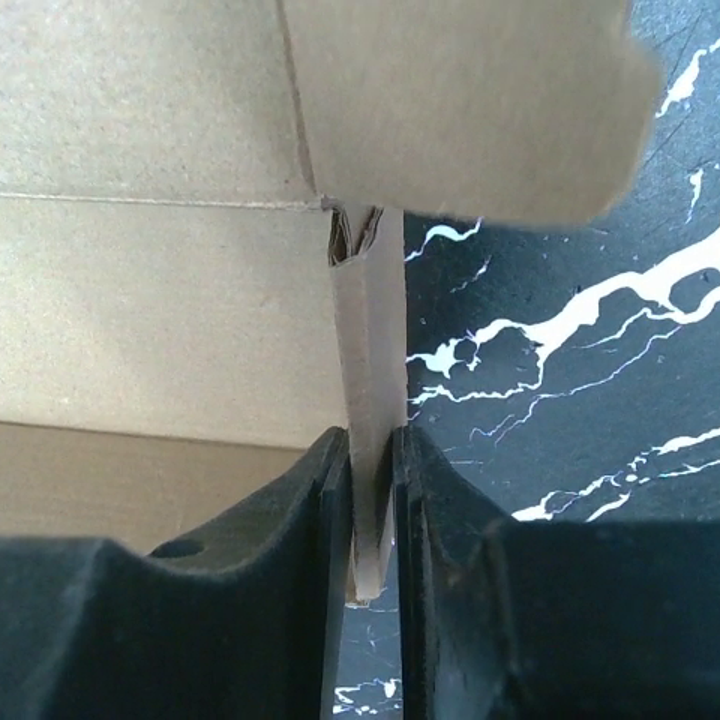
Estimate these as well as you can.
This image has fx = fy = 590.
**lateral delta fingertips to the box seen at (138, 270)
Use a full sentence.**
The left/right displacement of the box relative to the tool tip is 2.4 inches left.

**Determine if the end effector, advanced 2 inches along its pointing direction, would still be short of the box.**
no

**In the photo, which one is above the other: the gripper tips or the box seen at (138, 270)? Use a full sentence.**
The box seen at (138, 270) appears above the gripper tips in the photo.

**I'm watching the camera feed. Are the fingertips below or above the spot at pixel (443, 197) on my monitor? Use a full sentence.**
In the image, the fingertips are below the spot at pixel (443, 197).

